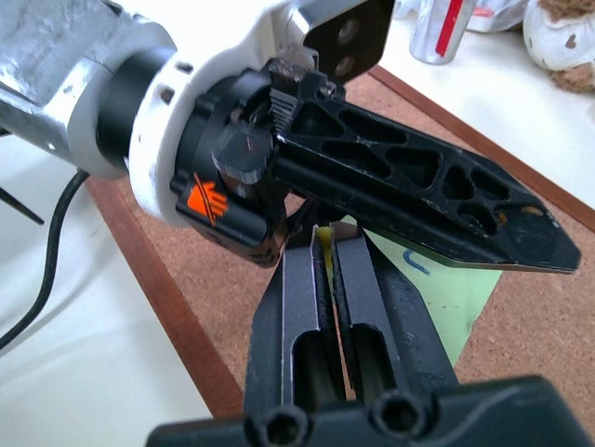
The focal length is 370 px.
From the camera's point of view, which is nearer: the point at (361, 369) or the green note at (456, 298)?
the point at (361, 369)
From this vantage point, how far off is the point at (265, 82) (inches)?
approximately 3.9 in
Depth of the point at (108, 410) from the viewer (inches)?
approximately 7.4 in
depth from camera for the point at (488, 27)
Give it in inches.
approximately 14.6 in
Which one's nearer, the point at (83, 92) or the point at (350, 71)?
the point at (83, 92)
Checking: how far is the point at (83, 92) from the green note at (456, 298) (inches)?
approximately 5.0 in
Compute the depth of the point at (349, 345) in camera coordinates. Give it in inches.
approximately 2.6 in
